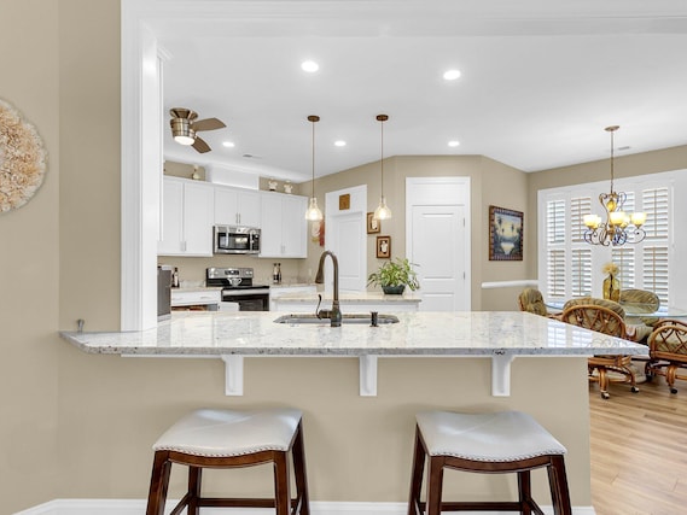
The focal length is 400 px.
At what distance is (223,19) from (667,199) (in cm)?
540

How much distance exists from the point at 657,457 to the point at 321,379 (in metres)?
2.20

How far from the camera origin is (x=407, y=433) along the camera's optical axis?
1783mm

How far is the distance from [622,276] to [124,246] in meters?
5.75

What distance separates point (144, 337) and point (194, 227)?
3.76 metres

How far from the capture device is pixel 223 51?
8.71ft

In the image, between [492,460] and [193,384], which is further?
[193,384]

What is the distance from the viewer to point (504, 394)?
1748 mm

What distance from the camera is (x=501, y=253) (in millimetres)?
5499

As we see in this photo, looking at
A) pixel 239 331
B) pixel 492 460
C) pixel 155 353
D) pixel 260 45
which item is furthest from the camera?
pixel 260 45

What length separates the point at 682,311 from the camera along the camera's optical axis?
3.88 metres

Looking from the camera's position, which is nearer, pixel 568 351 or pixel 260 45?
pixel 568 351

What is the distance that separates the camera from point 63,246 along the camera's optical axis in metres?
1.81

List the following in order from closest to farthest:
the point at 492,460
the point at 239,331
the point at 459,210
1. the point at 492,460
2. the point at 239,331
3. the point at 459,210

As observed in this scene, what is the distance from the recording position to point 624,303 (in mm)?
4401

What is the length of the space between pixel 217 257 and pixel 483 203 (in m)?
3.79

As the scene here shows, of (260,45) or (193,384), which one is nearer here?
(193,384)

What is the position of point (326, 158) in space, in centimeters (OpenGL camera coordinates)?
(-22, 131, -525)

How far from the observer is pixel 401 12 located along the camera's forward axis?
68.1 inches

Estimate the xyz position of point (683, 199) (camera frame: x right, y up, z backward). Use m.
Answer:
(4.08, 0.69, -4.58)

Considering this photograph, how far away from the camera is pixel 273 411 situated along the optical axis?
1602mm

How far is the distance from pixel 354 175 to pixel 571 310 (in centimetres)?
338

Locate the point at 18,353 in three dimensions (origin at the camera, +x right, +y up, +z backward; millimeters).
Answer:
(-1403, -418, -1770)
